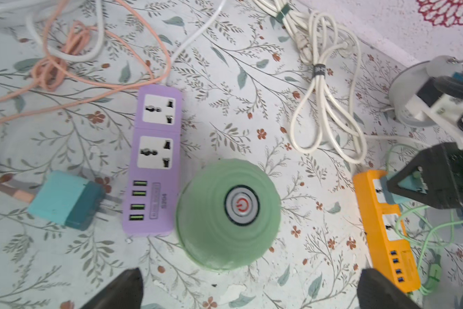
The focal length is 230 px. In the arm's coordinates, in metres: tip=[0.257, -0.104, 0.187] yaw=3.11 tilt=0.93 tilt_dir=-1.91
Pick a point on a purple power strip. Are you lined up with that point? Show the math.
Purple power strip: pixel (153, 187)
Spot straight below the gripper: (193, 265)
Gap right in the picture ≈ -0.050 m
Gap up in the picture ≈ 0.069 m
Picture right, in the arm's axes = (cos(yaw), sin(yaw)) = (cos(3.11), sin(3.11)) = (-1.000, 0.032)
Picture up, in the arm's axes = (-sin(yaw), cos(yaw)) = (-0.032, -1.000)
Move = gap right · picture right + gap up · picture up = -0.050 · (-1.000, 0.032) + 0.069 · (-0.032, -1.000) = (0.048, -0.071) m
Target = tip + move = (0.257, -0.104) + (0.048, -0.071) = (0.305, -0.175) m
Length of the move = √(0.048² + (-0.071)²) = 0.086 m
Lined up (within 0.02 m)? 0.086 ≥ 0.02, so no
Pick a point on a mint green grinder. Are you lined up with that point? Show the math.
Mint green grinder: pixel (229, 204)
Spot straight below the gripper: (193, 265)
Gap right in the picture ≈ 0.006 m
Gap up in the picture ≈ 0.042 m
Picture right, in the arm's axes = (cos(yaw), sin(yaw)) = (cos(3.11), sin(3.11)) = (-1.000, 0.032)
Picture up, in the arm's axes = (-sin(yaw), cos(yaw)) = (-0.032, -1.000)
Move = gap right · picture right + gap up · picture up = 0.006 · (-1.000, 0.032) + 0.042 · (-0.032, -1.000) = (-0.007, -0.042) m
Target = tip + move = (0.257, -0.104) + (-0.007, -0.042) = (0.250, -0.146) m
Length of the move = √((-0.007)² + (-0.042)²) = 0.043 m
Lined up (within 0.02 m)? 0.043 ≥ 0.02, so no
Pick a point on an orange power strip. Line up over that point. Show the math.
Orange power strip: pixel (393, 257)
Spot straight below the gripper: (193, 265)
Gap right in the picture ≈ 0.259 m
Gap up in the picture ≈ 0.005 m
Picture right, in the arm's axes = (cos(yaw), sin(yaw)) = (cos(3.11), sin(3.11)) = (-1.000, 0.032)
Picture up, in the arm's axes = (-sin(yaw), cos(yaw)) = (-0.032, -1.000)
Move = gap right · picture right + gap up · picture up = 0.259 · (-1.000, 0.032) + 0.005 · (-0.032, -1.000) = (-0.259, 0.003) m
Target = tip + move = (0.257, -0.104) + (-0.259, 0.003) = (-0.002, -0.101) m
Length of the move = √((-0.259)² + 0.003²) = 0.259 m
Already lined up (within 0.02 m)? 0.259 ≥ 0.02, so no
